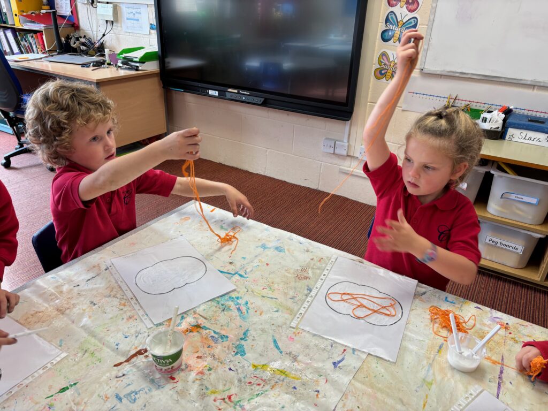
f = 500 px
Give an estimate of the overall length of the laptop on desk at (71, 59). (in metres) 0.33 m.
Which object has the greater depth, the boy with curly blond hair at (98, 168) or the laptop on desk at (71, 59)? The laptop on desk.
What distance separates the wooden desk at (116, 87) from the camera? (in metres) 2.53 m.
